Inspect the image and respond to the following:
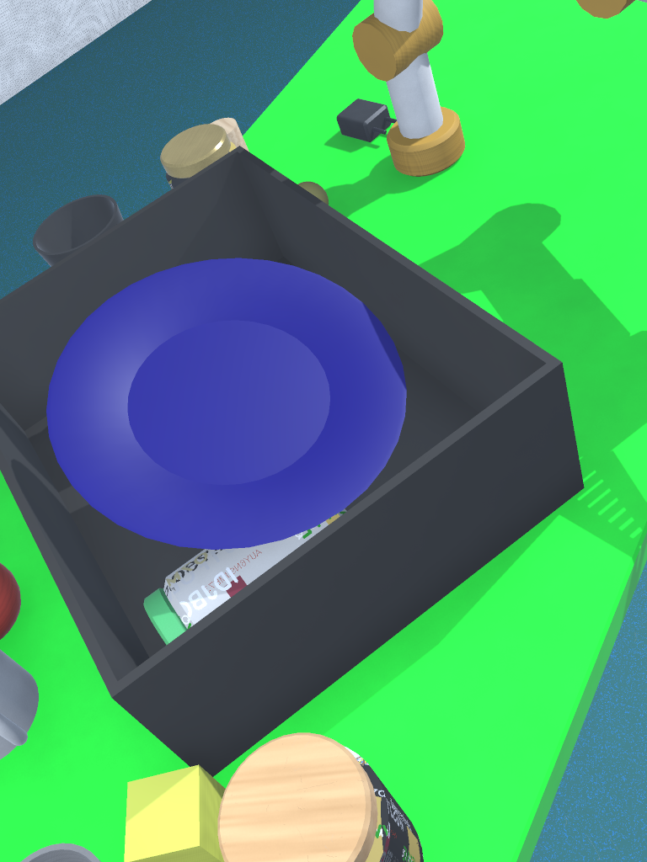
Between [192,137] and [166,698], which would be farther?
[192,137]

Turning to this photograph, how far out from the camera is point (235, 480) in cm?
56.0

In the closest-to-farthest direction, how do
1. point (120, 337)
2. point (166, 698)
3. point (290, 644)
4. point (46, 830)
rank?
point (166, 698)
point (290, 644)
point (46, 830)
point (120, 337)

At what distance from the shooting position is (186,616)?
1.732ft

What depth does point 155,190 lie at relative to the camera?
95.89 inches

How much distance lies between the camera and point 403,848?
1.419ft

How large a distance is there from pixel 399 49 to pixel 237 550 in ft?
1.564

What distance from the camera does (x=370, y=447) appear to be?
1.850 feet

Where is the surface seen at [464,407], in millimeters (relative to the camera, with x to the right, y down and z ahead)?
(104, -17, 660)

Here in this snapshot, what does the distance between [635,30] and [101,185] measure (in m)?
1.910

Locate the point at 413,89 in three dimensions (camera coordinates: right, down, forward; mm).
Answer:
(81, -310, 815)

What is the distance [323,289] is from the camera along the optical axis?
2.085 feet

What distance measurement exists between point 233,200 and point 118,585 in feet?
1.155

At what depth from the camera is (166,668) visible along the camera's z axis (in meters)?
0.463

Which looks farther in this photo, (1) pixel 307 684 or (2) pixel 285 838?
(1) pixel 307 684

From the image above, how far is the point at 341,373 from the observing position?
1.978 ft

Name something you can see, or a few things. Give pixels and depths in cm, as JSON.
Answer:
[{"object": "plug", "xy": [364, 119], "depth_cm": 92.6}]

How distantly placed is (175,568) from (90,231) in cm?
38.3
